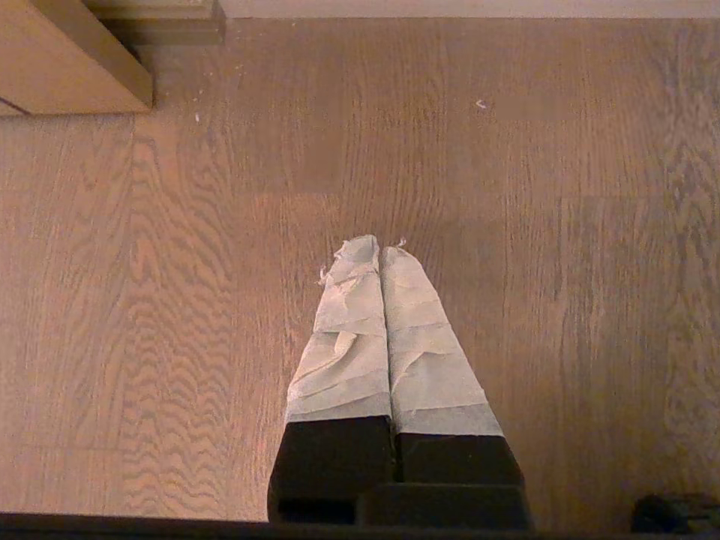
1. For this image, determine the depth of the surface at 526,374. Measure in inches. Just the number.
24.4
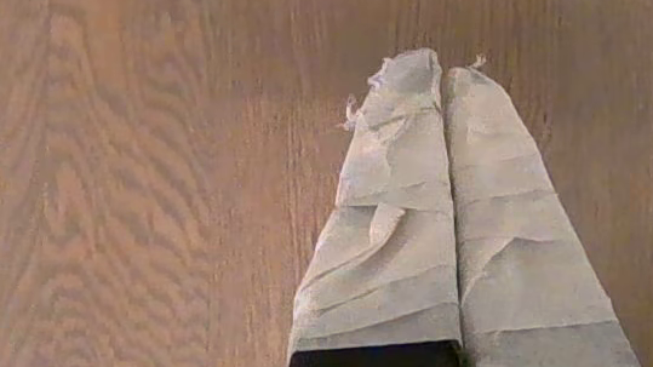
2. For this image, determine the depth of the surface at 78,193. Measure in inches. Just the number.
25.3
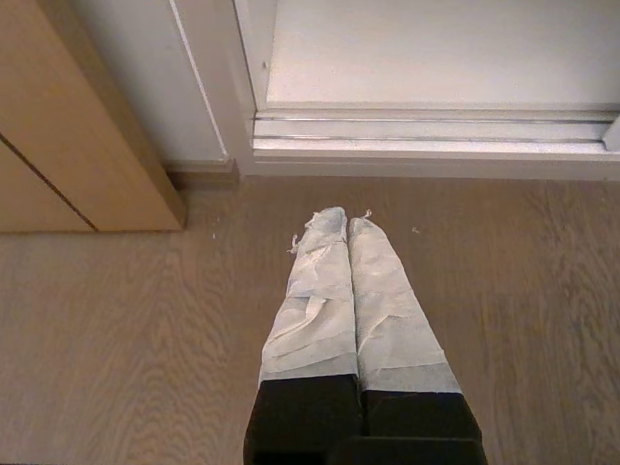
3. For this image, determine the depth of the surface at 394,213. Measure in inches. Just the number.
33.1
